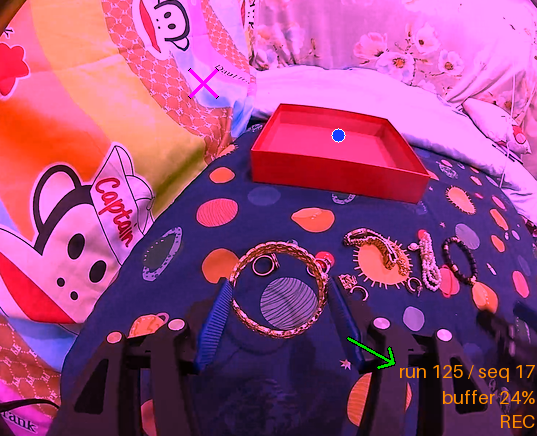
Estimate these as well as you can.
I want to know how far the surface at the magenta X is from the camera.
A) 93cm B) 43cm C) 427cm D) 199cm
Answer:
B
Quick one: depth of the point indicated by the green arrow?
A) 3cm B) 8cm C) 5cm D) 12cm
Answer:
C
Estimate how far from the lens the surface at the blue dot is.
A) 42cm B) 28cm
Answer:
A
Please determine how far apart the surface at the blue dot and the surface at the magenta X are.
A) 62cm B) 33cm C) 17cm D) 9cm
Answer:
B
